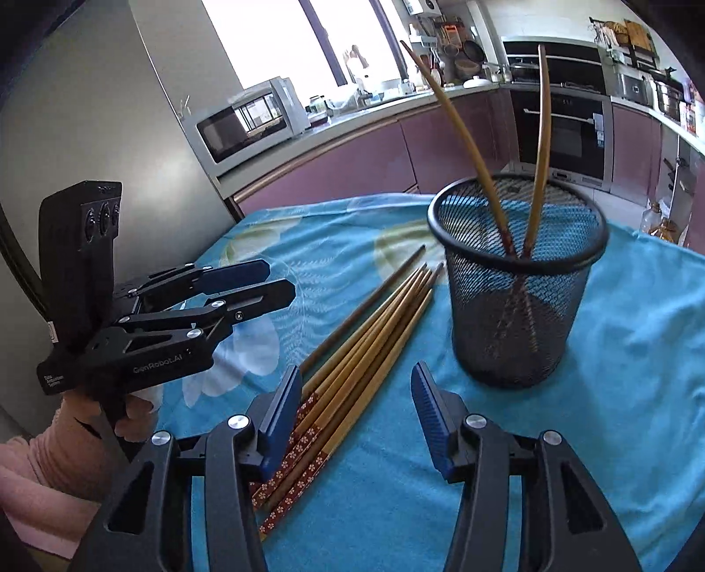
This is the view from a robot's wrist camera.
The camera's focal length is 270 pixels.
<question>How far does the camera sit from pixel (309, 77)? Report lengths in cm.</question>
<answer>119.4 centimeters.</answer>
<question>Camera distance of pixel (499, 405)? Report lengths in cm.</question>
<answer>13.6 centimeters.</answer>
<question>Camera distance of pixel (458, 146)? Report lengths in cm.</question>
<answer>124.1 centimeters.</answer>
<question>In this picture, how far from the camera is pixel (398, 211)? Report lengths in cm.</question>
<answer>31.7 centimeters.</answer>
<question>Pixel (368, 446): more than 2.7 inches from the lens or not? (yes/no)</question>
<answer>Yes.</answer>
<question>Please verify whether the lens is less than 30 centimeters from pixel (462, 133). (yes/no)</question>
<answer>Yes.</answer>
